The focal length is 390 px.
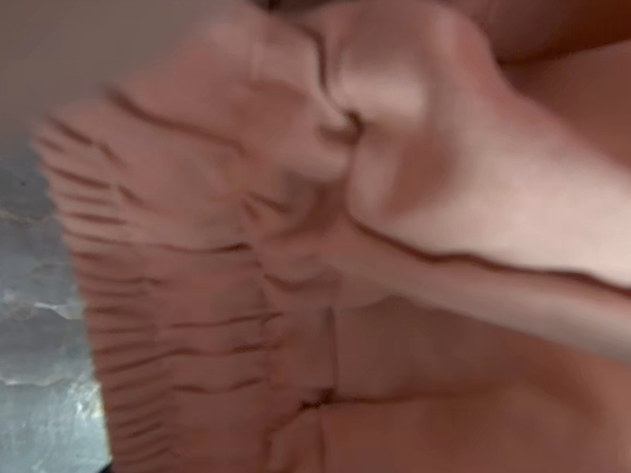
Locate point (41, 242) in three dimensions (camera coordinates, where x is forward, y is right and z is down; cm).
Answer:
(11.2, -7.2, 0.1)

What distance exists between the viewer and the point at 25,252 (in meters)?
0.112

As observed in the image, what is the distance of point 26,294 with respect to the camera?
0.375 feet

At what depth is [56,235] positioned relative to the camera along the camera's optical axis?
0.369ft

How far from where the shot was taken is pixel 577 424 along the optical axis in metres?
0.064

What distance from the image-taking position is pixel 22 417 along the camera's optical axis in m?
0.120

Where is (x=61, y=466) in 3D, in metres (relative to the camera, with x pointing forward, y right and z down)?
(0.125, -0.073, 0.063)

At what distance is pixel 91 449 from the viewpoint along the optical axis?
0.126 meters

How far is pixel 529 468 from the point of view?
0.063m

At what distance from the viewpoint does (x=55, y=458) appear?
0.124m

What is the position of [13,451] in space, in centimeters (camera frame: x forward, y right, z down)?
(12.2, -8.4, 5.6)

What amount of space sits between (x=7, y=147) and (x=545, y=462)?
0.447 ft

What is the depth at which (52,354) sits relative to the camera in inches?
4.66
